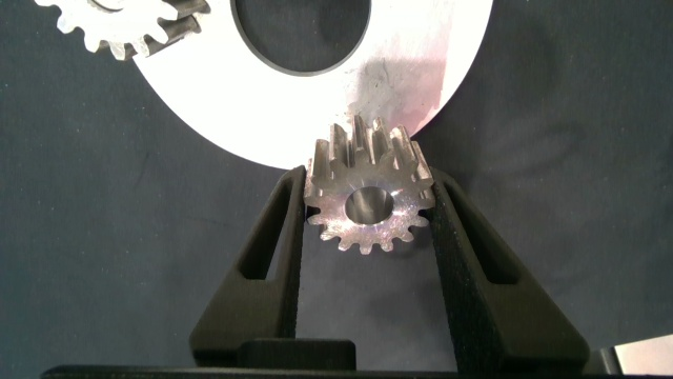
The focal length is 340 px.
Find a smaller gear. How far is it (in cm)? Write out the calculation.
Pixel: (371, 202)
Endpoints: (360, 252), (380, 121)
Span in pixels = sqrt((380 - 360)^2 + (252 - 121)^2) = 133 px
True span: about 4.6 cm
Depth = focal length * true span / span in pixels = 340 * 4.6 / 133 = 11.8 cm
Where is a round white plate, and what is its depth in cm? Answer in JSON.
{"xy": [315, 95], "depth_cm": 14.4}
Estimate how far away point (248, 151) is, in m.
0.16
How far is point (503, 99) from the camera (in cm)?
15.0
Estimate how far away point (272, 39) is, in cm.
13.5
